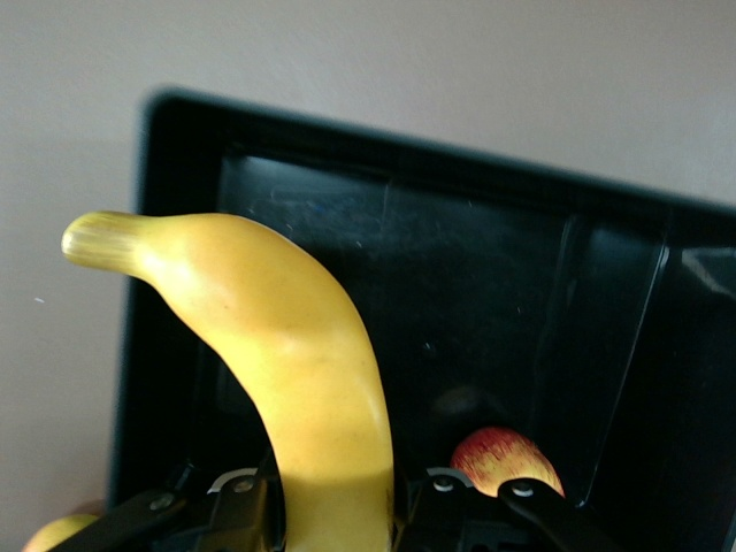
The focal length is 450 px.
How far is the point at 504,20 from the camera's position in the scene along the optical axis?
0.884 ft

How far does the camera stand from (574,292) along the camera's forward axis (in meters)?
0.309

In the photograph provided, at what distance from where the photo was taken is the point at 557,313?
0.311 meters

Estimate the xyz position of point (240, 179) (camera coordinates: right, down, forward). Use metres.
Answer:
(-0.080, -0.062, 0.272)

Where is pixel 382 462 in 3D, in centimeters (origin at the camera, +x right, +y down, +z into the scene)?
(0.3, 4.9, 11.9)

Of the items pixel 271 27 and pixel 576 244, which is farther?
pixel 576 244

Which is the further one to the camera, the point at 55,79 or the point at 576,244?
the point at 576,244

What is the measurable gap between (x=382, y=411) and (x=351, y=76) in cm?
21.6

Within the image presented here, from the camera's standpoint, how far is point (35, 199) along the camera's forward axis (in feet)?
0.864

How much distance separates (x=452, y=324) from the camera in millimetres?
305

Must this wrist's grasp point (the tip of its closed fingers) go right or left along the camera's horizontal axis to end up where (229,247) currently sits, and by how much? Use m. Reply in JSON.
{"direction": "left", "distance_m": 0.027}

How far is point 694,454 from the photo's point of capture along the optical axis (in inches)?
10.61

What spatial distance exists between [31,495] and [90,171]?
22.2 cm

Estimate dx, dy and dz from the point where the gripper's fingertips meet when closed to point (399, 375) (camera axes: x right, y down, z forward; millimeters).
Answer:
(30, 3, 145)

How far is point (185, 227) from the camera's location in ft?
0.396

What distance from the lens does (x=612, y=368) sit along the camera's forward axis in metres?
0.324

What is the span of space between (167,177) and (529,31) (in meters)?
0.229

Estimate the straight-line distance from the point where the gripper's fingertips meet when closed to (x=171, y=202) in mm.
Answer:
143

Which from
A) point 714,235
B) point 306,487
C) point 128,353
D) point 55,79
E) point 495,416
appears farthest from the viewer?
point 495,416

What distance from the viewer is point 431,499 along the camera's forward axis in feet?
0.359

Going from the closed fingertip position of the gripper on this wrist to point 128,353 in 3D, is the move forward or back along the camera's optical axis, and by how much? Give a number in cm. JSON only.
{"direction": "forward", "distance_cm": 3.6}

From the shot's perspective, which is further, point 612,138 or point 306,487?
point 612,138

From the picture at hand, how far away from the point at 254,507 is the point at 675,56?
348 mm

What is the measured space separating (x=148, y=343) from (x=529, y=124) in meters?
0.256

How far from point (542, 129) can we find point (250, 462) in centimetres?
29.9

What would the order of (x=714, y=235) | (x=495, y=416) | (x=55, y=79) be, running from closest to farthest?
(x=55, y=79) < (x=714, y=235) < (x=495, y=416)

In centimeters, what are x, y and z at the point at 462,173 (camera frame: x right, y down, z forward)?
(5.1, -6.0, 24.9)
